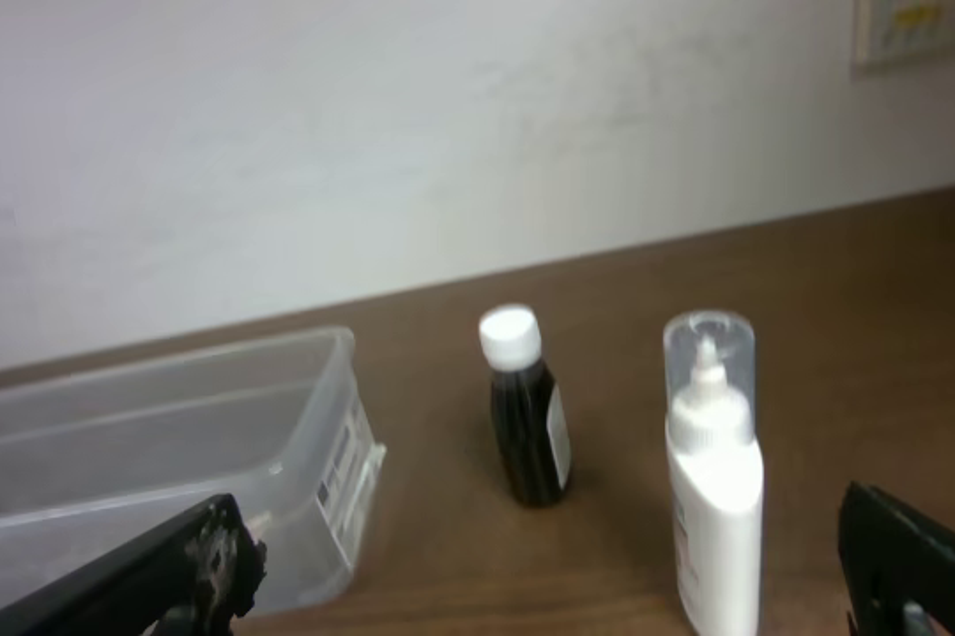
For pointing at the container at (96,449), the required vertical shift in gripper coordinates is down.
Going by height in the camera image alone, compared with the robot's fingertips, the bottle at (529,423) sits higher.
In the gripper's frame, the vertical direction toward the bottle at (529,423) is down.
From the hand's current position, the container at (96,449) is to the left.
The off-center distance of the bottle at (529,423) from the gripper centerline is 0.5 cm right.
